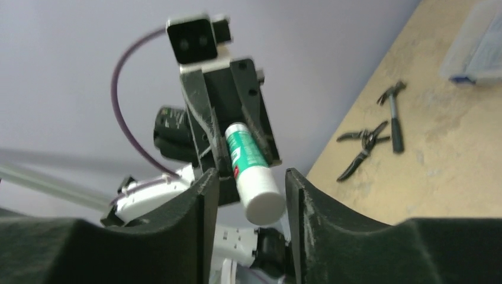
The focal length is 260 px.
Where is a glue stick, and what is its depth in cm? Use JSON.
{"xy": [262, 198], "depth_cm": 11.2}
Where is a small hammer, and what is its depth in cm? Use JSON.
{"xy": [392, 91], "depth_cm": 55.3}
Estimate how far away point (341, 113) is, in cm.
74.7
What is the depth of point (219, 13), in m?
0.61
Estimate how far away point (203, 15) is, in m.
0.23
